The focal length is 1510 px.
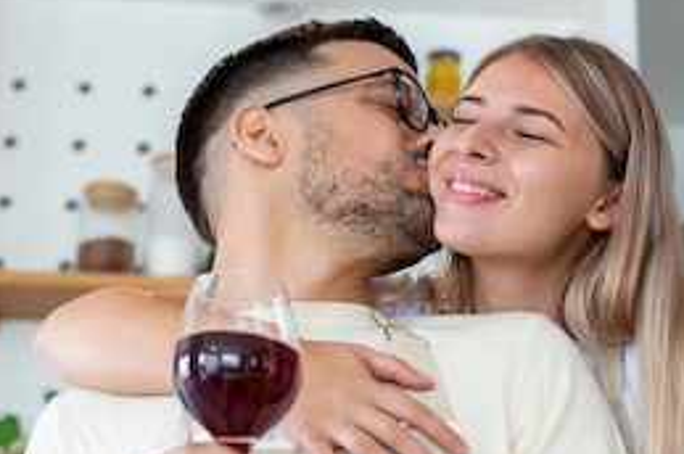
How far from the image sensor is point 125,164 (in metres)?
3.34

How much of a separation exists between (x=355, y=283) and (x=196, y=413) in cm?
73

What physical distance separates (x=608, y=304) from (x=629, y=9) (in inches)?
52.5

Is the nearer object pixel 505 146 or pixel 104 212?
pixel 505 146

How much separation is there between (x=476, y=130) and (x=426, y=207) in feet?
0.51

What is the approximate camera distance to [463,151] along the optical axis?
5.81ft

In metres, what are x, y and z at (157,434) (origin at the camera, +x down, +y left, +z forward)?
(0.20, 0.17, 1.43)

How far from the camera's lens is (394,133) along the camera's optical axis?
5.65 feet

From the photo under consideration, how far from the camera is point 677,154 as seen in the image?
3784mm

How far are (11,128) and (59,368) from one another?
189cm

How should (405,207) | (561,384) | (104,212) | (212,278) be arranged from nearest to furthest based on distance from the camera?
(212,278) → (561,384) → (405,207) → (104,212)

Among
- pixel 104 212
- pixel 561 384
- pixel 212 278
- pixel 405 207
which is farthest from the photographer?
pixel 104 212

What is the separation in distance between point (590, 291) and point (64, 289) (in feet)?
4.57

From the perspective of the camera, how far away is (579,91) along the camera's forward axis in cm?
187

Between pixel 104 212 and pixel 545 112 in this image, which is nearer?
pixel 545 112

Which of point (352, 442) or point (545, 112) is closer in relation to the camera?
point (352, 442)

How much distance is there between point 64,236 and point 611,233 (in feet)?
5.60

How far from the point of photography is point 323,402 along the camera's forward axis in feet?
4.07

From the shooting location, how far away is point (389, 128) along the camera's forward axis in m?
1.73

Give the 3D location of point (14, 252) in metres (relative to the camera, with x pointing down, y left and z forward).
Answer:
(0.05, 0.70, 3.25)

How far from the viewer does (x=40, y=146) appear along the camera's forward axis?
11.0ft

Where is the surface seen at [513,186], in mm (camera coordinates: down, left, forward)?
(-48, -204, 1790)

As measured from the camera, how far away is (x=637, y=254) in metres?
1.78
